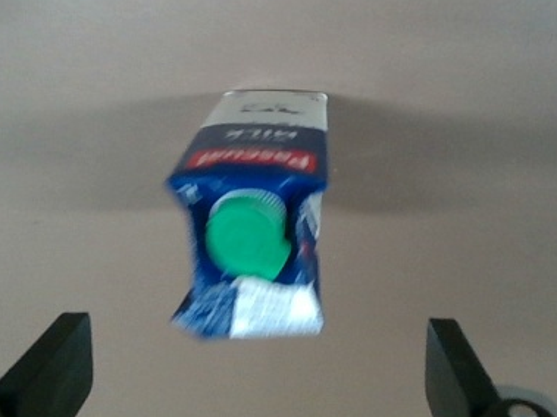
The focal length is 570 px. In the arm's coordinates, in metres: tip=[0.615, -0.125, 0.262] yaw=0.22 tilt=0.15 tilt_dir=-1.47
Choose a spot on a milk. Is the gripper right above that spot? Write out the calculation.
Milk: at (250, 232)
Going straight down, the gripper lands at: (272, 253)
Error right in the picture ≈ -0.008 m
Error up in the picture ≈ 0.008 m
Picture right, in the arm's axes = (cos(yaw), sin(yaw)) = (cos(0.22), sin(0.22)) = (0.976, 0.218)
Picture up, in the arm's axes = (-sin(yaw), cos(yaw)) = (-0.218, 0.976)
Move = error right × picture right + error up × picture up = -0.008 × (0.976, 0.218) + 0.008 × (-0.218, 0.976) = (-0.010, 0.006) m
Goal = tip + move = (0.615, -0.125) + (-0.010, 0.006) = (0.605, -0.119) m
Distance to move = √((-0.010)² + 0.006²) = 0.012 m
Lined up (within 0.02 m)? 0.012 < 0.02, so yes
